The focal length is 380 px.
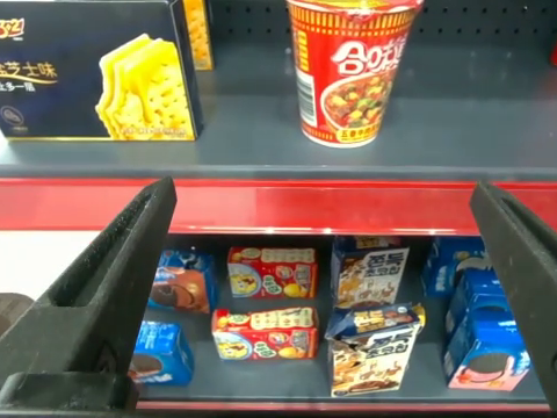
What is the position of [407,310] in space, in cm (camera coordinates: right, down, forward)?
(17.1, 13.4, 49.2)

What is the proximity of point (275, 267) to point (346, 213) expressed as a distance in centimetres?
38.7

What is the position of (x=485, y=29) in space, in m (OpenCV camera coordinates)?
(0.267, -0.231, 0.477)

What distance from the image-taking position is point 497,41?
483mm

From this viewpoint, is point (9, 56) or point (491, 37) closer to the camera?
point (9, 56)

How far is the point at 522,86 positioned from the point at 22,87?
18.11 inches

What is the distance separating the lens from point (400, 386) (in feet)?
1.877

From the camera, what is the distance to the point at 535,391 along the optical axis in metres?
0.555

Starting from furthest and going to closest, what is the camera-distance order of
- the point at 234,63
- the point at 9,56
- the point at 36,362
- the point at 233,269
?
the point at 233,269 → the point at 234,63 → the point at 9,56 → the point at 36,362

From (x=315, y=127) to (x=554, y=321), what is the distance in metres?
0.241

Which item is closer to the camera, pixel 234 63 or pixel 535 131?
pixel 535 131

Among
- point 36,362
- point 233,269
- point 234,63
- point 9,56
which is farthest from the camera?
point 233,269

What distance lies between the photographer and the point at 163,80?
0.942ft

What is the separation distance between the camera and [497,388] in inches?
21.83

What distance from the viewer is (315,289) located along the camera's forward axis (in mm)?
687

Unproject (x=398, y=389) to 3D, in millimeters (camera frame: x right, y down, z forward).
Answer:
(184, 277, 568)

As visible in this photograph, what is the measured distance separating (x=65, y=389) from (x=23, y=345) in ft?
0.047

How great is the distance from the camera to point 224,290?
2.314 feet

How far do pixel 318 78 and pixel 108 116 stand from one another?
17.0 centimetres

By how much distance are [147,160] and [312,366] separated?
0.447 metres

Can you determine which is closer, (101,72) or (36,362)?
(36,362)

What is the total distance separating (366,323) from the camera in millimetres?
482

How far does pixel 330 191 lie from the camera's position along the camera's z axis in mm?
278
